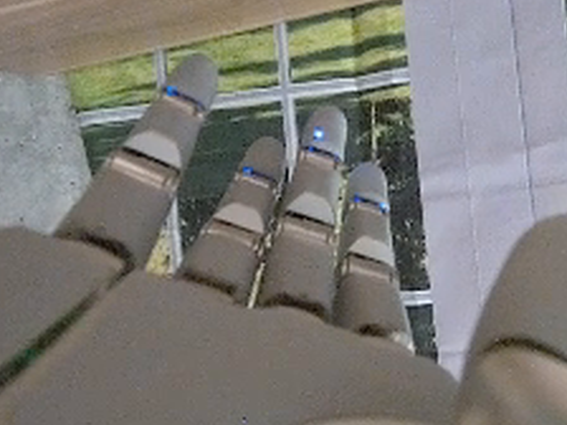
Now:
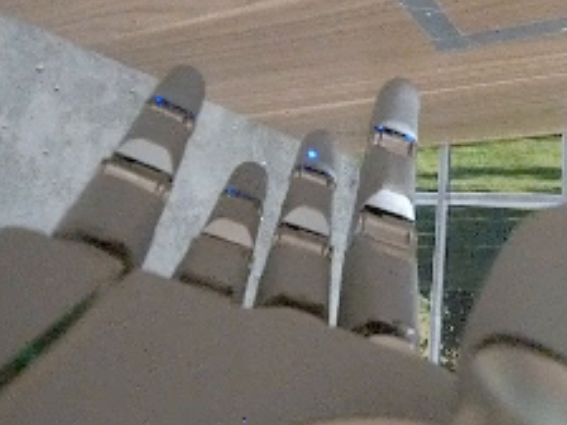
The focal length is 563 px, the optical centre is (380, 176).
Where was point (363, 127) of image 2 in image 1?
[41, 40]
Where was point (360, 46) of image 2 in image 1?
out of view
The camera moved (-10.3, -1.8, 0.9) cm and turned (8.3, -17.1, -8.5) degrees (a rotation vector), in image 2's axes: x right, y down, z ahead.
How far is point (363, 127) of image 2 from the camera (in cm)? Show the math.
Same point in image 1: (41, 40)
Lens distortion: small, but non-square pixels can throw off triangulation
Depth ≈ 54.8 cm
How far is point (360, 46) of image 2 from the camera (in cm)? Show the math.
Same point in image 1: out of view, so can't triangulate
Depth ≈ 36.6 cm
